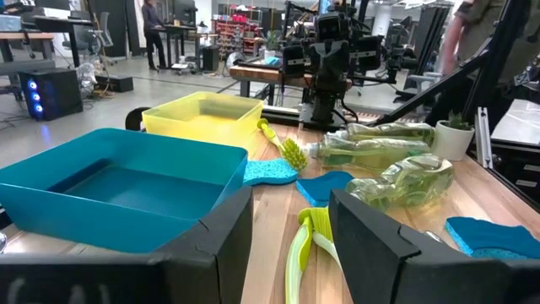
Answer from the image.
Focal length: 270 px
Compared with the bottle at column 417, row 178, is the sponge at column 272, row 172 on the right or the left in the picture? Left
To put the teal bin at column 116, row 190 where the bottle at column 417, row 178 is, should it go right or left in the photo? Right
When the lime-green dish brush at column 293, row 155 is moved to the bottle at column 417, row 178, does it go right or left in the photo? Right
